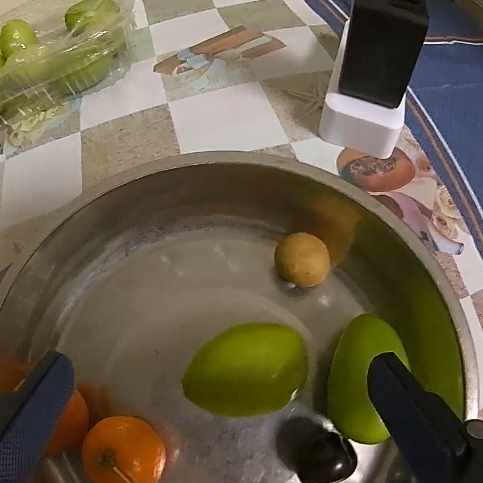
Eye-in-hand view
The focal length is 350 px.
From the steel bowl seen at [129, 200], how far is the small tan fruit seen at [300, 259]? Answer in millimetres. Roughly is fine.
89

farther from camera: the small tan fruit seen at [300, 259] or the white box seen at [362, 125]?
white box

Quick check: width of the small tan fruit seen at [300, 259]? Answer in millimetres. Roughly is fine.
26

